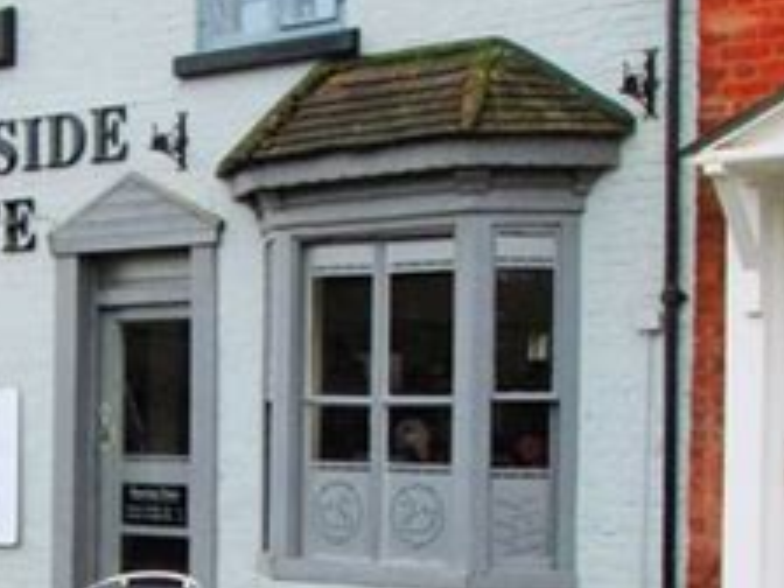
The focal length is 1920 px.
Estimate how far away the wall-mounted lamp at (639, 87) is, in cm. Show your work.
Edge pixels: (652, 47), (645, 117)
Physical size ~ 37.0 cm
Size in the image = sqrt((652 - 645)**2 + (117 - 47)**2) = 70 px
Distance = focal length * physical size / size in the image = 1920 * 37.0 / 70 = 1014.9 cm
